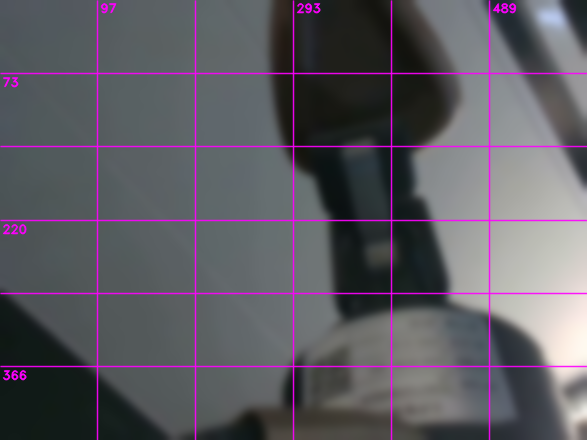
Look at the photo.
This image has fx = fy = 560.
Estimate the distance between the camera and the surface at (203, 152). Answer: From the lens, the surface at (203, 152) is about 3.9 feet away.
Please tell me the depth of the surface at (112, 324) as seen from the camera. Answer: The distance from the camera to the surface at (112, 324) is 4.5 feet.
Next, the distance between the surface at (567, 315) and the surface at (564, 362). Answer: As the crow flies, the surface at (567, 315) to the surface at (564, 362) is 0.5 feet.
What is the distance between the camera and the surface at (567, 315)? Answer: The distance between the lens and the surface at (567, 315) is 4.8 feet.
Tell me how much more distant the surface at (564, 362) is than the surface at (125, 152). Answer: With the surface at (125, 152) set to zero depth, the surface at (564, 362) sits at 1.2 feet.
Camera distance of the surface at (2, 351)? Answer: The distance between the lens and the surface at (2, 351) is 4.5 feet.
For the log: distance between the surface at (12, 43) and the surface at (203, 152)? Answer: The distance of the surface at (12, 43) from the surface at (203, 152) is about 1.3 feet.
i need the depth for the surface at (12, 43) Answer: The camera sees the surface at (12, 43) at a depth of 3.5 feet.
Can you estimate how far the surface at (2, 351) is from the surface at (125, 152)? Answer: The distance of the surface at (125, 152) from the surface at (2, 351) is about 2.0 feet.
